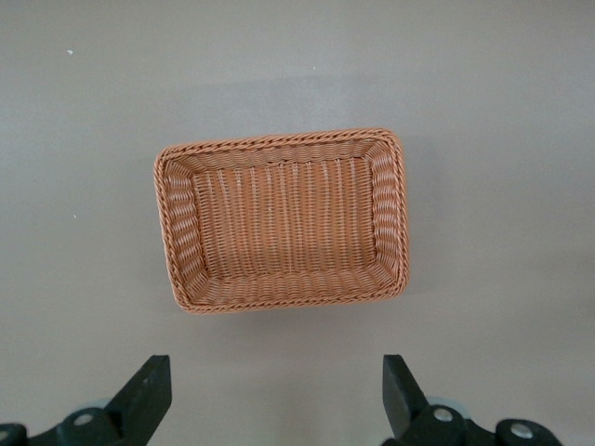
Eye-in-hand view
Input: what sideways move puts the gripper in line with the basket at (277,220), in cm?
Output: Approximately 2.6 cm left.
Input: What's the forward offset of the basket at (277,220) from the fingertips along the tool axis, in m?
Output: Approximately 0.397 m.
